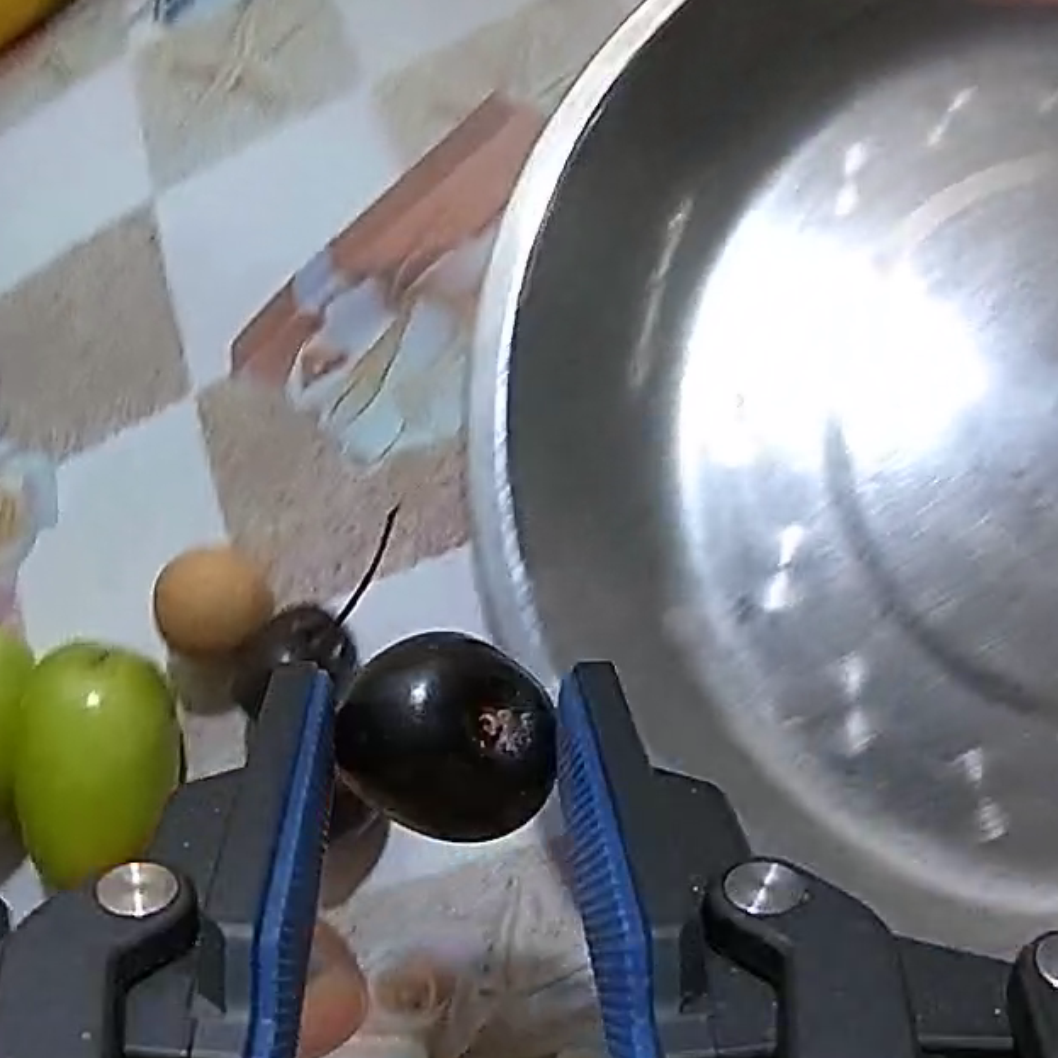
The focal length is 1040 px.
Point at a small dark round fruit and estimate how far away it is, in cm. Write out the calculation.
Location: (442, 727)
Edge pixels: (397, 819), (506, 656)
Apparent span = √((506 - 397)² + (819 - 656)²) = 196 px
Real span ≈ 2.5 cm
Distance = focal length · real span / apparent span = 1040 · 2.5 / 196 = 13.3 cm
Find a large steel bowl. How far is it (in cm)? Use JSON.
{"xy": [1055, 398], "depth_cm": 17.2}
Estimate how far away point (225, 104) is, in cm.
27.5
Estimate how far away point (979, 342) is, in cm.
18.1
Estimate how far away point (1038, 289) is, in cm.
17.9
